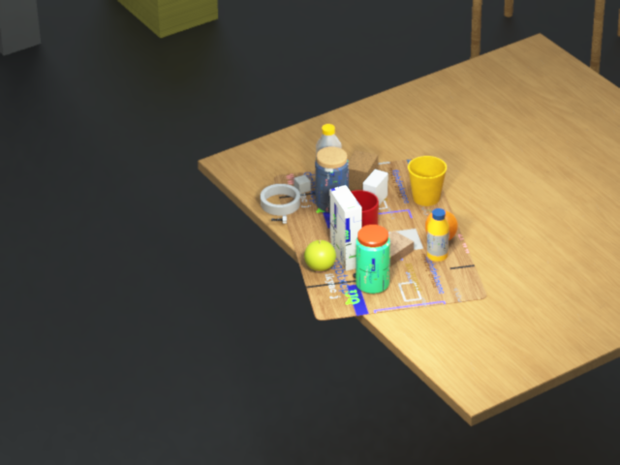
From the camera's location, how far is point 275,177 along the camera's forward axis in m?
4.85

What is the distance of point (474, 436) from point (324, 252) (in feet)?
2.52

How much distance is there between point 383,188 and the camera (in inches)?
186.94

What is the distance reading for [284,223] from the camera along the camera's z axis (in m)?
4.70

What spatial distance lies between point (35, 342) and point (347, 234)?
1.19m

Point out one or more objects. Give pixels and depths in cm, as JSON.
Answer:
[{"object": "block", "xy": [302, 184], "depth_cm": 478.5}, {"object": "jar", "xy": [329, 174], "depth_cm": 466.4}]

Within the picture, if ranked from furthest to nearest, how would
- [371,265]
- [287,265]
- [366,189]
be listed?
[287,265]
[366,189]
[371,265]

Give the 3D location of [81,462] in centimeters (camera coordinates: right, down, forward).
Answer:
(-56.0, 56.5, 495.0)

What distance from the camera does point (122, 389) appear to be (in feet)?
16.94

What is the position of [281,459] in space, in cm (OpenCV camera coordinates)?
(-7.0, 55.7, 494.8)

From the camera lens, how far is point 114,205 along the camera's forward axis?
5.80 meters

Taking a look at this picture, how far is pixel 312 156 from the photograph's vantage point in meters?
4.92

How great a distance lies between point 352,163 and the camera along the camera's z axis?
4.76m

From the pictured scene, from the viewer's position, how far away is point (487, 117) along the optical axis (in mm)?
5049

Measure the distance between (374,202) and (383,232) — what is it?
23.9cm

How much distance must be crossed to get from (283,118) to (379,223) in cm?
150.6

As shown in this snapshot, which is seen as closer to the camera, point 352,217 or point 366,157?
point 352,217
